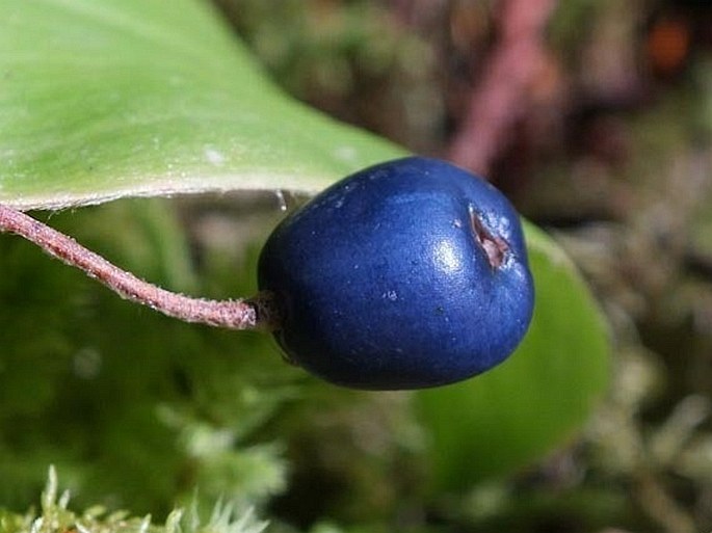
(1) distance from the green leaf near 524,382 to point 357,4?
Solution: I'd say 0.046m.
(2) At what distance from the camera does point 501,156 appear?
Solution: The camera is 0.118m from point 501,156.
(3) Tell me the distance from the viewpoint to the green leaf near 524,382.
Solution: I'd say 0.083m.
(4) what is distance between the brown scar on berry near 489,242 and the round blue fruit near 399,277
Solution: ~0.004m
(5) At what distance from the camera does point 89,20 appear?
Solution: The camera is 0.066m from point 89,20.
